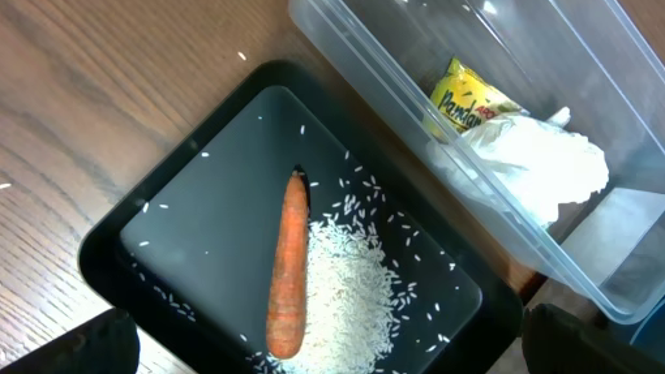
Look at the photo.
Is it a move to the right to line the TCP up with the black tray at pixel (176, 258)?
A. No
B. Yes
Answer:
A
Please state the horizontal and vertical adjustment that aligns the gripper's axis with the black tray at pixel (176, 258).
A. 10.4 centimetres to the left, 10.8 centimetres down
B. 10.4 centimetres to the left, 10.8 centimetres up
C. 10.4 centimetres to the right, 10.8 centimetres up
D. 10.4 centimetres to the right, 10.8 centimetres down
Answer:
A
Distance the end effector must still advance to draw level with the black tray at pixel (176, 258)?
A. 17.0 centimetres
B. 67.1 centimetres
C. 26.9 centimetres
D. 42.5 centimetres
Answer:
A
